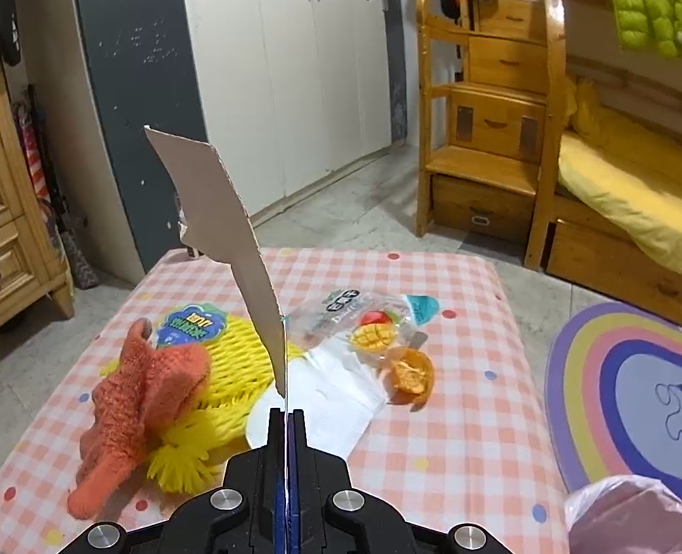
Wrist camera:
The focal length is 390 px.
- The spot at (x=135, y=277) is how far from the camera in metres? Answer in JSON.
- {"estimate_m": 1.229}
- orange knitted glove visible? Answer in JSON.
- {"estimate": true}
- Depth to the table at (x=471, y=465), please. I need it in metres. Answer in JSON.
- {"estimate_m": 0.245}
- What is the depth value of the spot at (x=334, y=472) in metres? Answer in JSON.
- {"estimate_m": 0.088}
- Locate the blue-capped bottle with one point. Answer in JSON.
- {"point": null}
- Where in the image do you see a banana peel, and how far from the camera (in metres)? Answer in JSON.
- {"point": null, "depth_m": null}
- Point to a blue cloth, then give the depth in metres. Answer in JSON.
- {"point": null, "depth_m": null}
